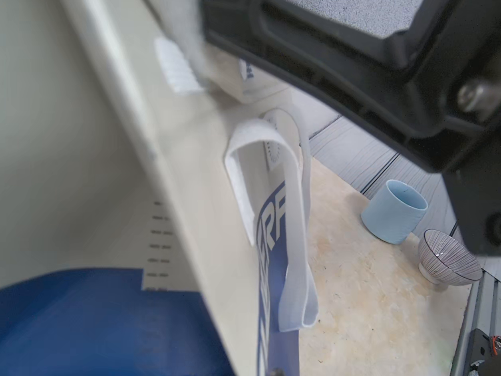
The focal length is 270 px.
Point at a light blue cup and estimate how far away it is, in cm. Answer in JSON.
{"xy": [396, 208], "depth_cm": 50.4}
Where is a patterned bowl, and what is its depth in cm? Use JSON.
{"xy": [450, 265], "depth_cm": 48.0}
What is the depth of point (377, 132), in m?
0.07
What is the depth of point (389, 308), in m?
0.42
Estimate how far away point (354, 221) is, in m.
0.56
